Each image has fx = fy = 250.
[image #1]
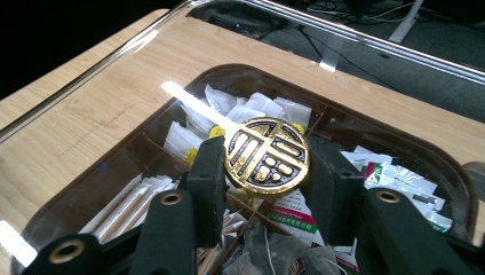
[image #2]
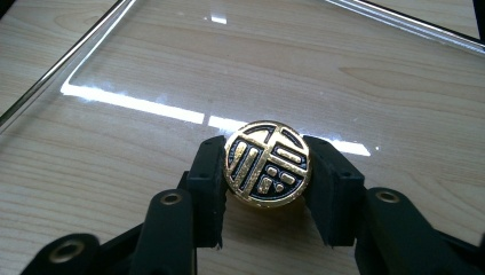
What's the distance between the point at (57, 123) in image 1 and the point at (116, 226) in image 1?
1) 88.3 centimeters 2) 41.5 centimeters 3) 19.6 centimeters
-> 3
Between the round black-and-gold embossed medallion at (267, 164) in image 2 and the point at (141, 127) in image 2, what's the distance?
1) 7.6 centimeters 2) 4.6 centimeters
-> 1
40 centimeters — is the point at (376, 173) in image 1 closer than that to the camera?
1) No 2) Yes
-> 2
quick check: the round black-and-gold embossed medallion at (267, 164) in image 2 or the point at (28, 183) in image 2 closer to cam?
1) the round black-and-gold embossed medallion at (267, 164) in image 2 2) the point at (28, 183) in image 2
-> 1
